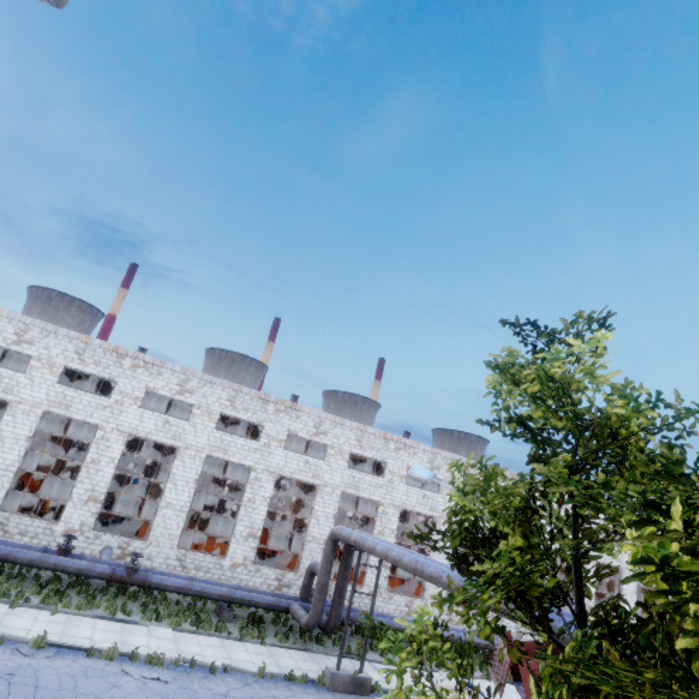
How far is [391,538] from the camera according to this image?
101 ft

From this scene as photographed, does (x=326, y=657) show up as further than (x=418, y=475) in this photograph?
Yes

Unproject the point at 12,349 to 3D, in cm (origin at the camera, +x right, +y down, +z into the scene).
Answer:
(-1817, 2, 2300)

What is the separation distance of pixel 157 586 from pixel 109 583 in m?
2.95

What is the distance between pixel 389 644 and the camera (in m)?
6.87

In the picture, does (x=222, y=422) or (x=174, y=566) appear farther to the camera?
(x=222, y=422)

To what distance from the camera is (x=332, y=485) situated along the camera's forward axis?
29.6 metres

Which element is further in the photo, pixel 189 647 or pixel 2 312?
pixel 2 312

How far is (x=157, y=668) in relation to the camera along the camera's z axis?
593 inches

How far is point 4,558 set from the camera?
18151 mm

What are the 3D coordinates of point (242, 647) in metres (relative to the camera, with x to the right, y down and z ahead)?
(-4.48, 12.18, 19.06)

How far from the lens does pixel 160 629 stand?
1821 cm

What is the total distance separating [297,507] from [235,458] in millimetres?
20930

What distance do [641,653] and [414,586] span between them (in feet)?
106

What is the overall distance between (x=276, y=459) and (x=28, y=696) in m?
17.3

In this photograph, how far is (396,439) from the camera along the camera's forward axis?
31890mm

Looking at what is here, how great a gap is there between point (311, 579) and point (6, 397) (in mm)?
18647

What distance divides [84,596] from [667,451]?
22.5 meters

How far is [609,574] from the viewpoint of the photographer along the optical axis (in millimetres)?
6706

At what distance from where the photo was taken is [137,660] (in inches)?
591

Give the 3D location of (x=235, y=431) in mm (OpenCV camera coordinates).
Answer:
(-8272, 5820, 32155)

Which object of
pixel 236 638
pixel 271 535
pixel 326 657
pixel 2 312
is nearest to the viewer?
pixel 236 638

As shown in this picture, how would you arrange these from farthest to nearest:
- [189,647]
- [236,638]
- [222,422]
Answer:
[222,422] → [236,638] → [189,647]
